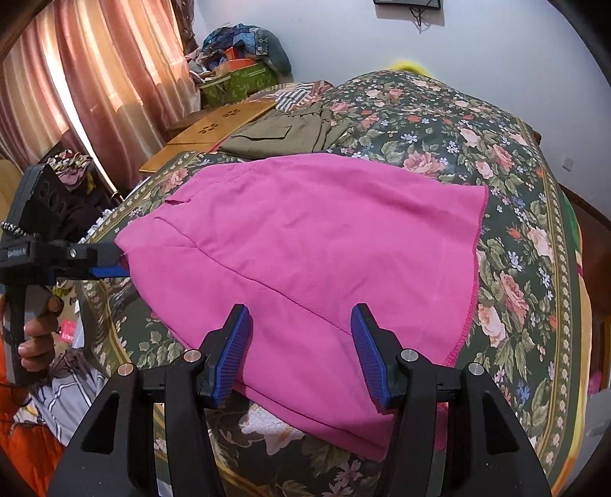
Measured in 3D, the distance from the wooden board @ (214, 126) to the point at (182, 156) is 44cm.
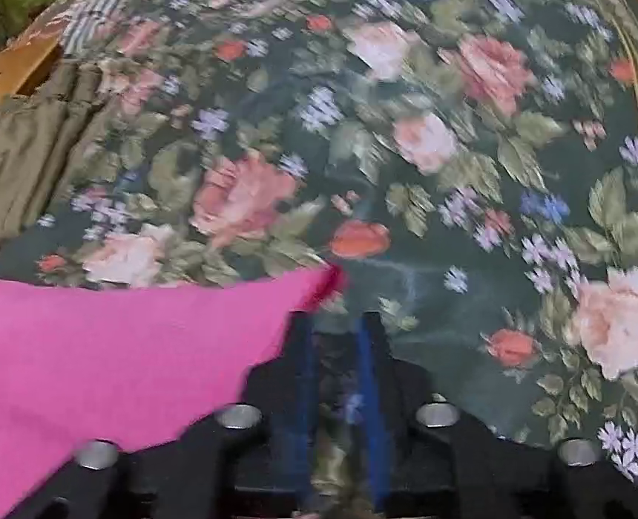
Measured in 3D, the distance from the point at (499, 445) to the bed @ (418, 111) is 21cm.
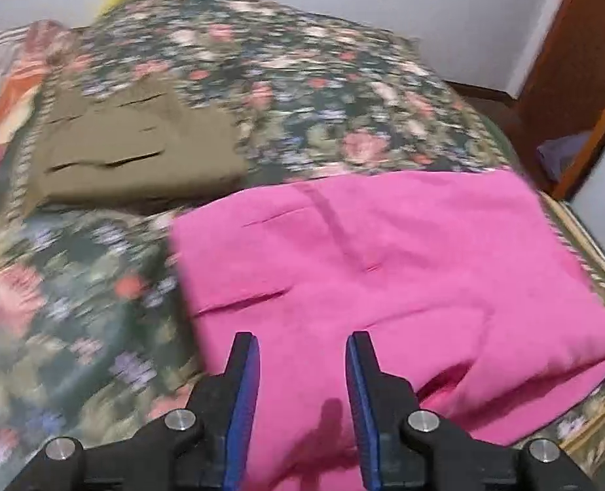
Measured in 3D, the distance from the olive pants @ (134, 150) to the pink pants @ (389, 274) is 27cm.
